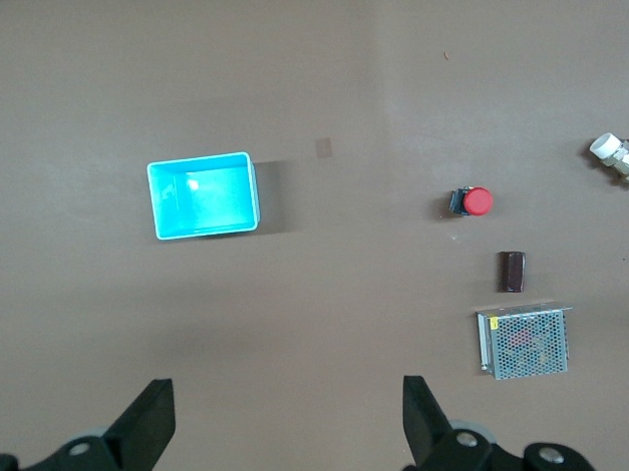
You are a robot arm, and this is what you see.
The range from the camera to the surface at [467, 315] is 61cm.
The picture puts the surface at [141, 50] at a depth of 59cm.
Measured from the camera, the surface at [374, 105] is 59cm away.
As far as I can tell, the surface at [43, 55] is 60cm from the camera.
